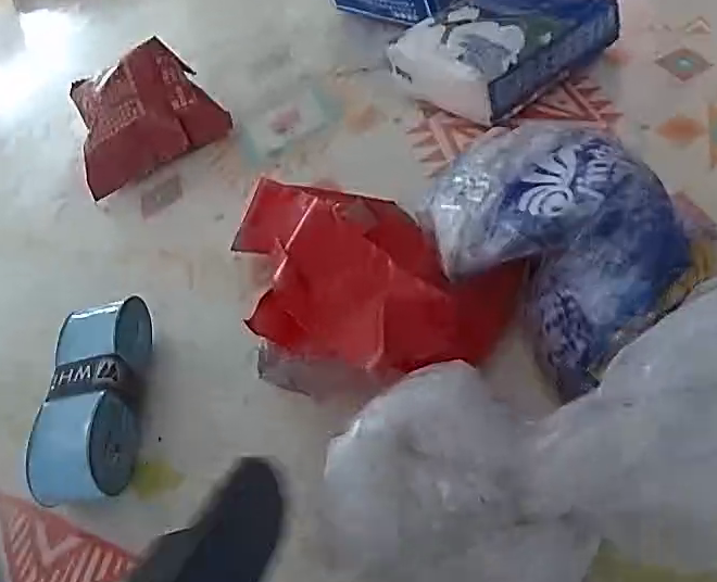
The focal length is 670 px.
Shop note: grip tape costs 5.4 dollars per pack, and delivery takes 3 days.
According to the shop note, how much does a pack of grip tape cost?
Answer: 5.4 dollars
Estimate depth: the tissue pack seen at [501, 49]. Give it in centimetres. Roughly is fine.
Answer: 20 cm.
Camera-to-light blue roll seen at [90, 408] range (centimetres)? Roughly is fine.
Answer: 16 cm.
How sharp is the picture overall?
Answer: Somewhat soft and blurry
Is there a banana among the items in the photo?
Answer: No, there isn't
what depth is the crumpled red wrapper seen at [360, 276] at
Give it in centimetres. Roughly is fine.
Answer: 16 cm.
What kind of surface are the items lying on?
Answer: They are lying on a pale surface with colourful geometric patterns.
